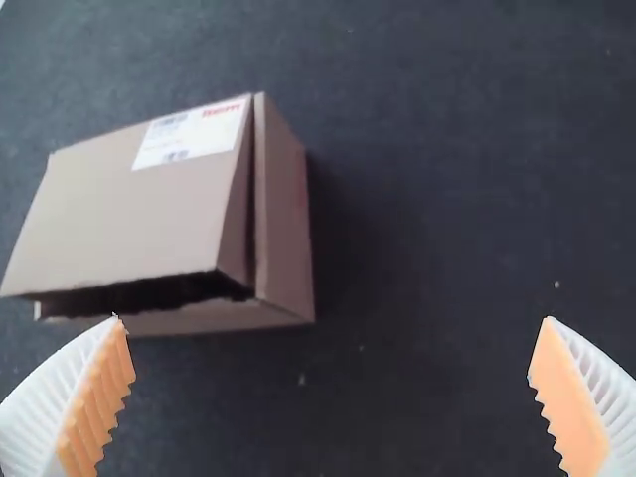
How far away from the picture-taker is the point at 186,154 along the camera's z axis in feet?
0.965

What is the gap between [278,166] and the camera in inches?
12.89

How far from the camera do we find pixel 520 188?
0.344 m

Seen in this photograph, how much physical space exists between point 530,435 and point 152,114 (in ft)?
1.287

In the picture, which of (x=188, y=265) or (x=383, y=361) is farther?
(x=383, y=361)

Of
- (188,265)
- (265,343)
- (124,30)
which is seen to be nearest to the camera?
(188,265)

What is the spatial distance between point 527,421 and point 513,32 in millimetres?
289

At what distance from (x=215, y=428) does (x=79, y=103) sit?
13.56 inches

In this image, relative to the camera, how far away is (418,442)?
31.9cm

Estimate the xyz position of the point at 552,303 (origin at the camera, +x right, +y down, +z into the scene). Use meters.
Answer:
(0.143, 0.034, 0.319)

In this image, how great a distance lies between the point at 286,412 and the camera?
1.137ft

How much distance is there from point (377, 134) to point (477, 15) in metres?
0.138

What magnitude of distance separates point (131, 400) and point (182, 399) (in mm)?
47

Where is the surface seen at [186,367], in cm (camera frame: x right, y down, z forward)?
(-10.0, 8.4, 37.5)

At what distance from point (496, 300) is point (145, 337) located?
25.2cm

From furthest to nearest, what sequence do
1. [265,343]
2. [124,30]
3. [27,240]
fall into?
[124,30] > [265,343] > [27,240]

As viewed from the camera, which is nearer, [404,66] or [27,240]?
[27,240]

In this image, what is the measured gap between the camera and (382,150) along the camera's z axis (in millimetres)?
378

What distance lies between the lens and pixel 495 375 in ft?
1.043

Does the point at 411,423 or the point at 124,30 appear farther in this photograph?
the point at 124,30

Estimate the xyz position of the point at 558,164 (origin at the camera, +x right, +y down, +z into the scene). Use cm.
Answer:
(16.0, -5.9, 34.1)

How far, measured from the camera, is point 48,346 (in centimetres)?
41.7

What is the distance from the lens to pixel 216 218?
0.862 feet
